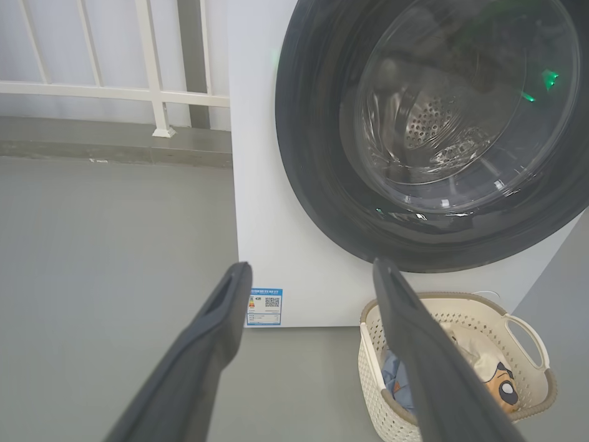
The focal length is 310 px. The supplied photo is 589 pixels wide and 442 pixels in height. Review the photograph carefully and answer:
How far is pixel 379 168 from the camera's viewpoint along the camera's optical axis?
45.5 cm

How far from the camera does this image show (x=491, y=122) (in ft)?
1.411

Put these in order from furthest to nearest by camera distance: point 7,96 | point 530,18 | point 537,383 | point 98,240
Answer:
point 7,96
point 98,240
point 537,383
point 530,18

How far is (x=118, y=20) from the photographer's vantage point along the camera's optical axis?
1009 mm

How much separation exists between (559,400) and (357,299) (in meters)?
0.425

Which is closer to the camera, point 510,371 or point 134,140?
point 510,371

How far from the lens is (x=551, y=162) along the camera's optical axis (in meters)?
0.408

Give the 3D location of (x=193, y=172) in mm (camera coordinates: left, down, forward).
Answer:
(369, -179, 1174)

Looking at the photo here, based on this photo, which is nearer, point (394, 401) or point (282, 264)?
point (394, 401)

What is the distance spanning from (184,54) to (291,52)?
92.8cm

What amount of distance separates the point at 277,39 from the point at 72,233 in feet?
2.592

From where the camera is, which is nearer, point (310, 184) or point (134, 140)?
point (310, 184)

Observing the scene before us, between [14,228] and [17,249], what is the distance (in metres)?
0.098

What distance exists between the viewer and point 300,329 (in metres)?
0.645

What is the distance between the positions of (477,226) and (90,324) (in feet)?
2.362

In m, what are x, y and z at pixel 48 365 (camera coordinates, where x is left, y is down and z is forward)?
(0.421, 0.248, 0.555)

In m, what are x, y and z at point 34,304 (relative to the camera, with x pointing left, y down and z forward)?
(0.524, 0.169, 0.654)

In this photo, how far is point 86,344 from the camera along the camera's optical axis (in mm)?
592

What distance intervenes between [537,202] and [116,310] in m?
0.783

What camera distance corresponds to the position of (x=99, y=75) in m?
1.093

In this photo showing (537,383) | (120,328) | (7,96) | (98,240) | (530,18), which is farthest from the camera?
(7,96)

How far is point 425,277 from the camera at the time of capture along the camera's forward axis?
21.97 inches

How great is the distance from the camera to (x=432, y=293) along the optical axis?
576mm
